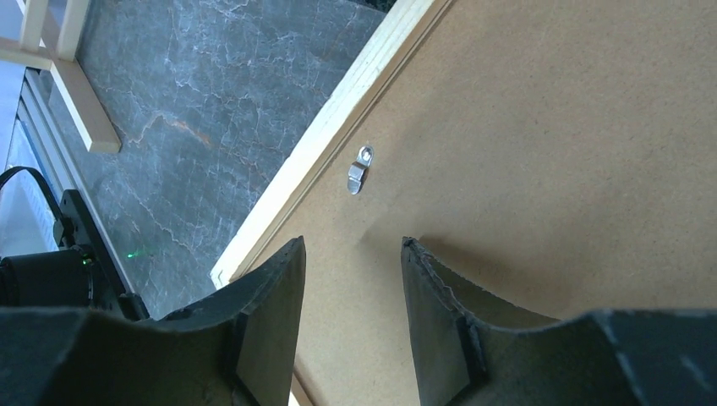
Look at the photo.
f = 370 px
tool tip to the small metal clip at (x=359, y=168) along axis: 3.8 centimetres
